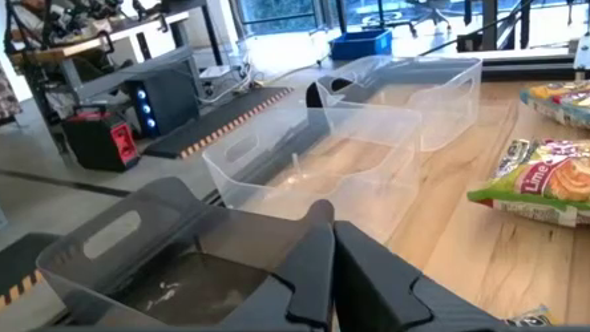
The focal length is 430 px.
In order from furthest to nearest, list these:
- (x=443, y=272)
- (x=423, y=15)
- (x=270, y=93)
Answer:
(x=423, y=15)
(x=270, y=93)
(x=443, y=272)

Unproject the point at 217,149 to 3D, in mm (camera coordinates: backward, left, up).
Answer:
(-465, 84, 18)

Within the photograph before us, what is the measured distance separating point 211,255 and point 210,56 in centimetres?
332.3

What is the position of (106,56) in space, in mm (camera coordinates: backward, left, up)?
(-2859, 1263, 736)

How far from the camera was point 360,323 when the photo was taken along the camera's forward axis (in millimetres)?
77

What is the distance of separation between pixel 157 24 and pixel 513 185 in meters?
3.025

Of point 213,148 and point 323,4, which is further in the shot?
point 323,4

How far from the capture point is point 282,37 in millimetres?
4240

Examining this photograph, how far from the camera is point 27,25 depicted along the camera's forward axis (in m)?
2.626

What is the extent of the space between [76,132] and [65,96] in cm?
35.5

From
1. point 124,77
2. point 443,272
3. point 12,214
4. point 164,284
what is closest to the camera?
point 443,272

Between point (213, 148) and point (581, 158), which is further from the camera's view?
point (213, 148)

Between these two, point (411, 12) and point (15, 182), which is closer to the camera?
point (15, 182)

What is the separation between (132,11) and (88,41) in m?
0.688

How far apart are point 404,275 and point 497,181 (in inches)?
13.36

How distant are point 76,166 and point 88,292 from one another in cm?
305.4

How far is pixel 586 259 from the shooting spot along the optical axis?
31.8cm

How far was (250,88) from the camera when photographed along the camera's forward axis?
3434 millimetres

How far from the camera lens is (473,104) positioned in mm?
587

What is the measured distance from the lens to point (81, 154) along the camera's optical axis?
107.89 inches

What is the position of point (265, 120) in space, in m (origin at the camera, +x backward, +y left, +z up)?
(-0.525, 0.037, 0.056)

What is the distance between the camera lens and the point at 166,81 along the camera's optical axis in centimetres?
300.8

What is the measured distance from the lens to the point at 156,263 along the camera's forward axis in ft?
1.351
